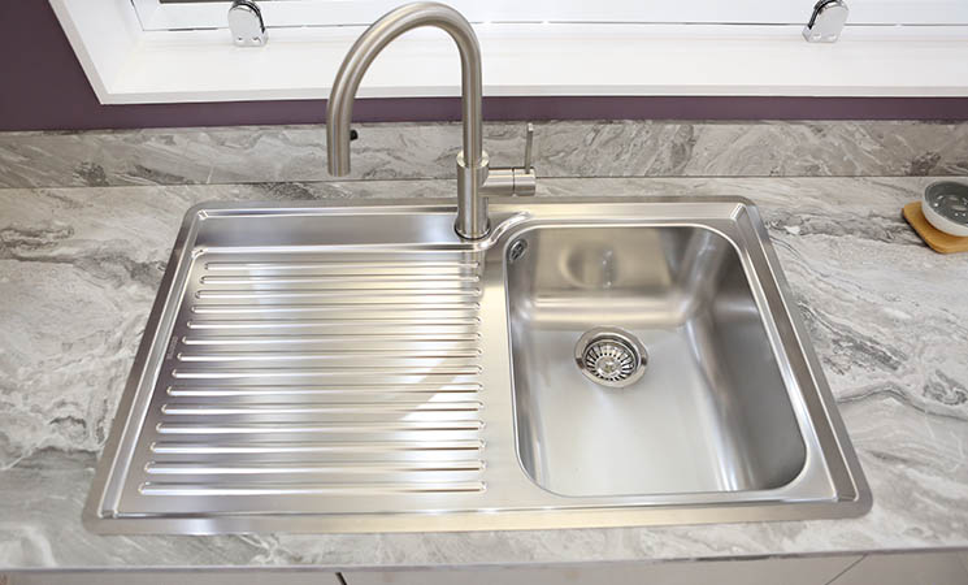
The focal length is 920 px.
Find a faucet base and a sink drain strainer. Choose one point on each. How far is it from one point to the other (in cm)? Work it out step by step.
Faucet base: at (472, 199), depth ≈ 130.0 cm
Sink drain strainer: at (611, 356), depth ≈ 140.0 cm
Difference across the image ≈ 31.0 cm
Depth difference = 140.0 − 130.0 = 10.0 cm
Total distance = √(difference across the image² + depth difference²) = √(31.0² + 10.0²) = 32.6 cm
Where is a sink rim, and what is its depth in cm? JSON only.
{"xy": [506, 515], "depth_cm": 106.6}
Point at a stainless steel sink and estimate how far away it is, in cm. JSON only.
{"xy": [474, 373], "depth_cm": 122.1}
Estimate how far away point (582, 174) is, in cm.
146.3
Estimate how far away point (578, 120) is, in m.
1.417
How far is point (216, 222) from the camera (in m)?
1.396
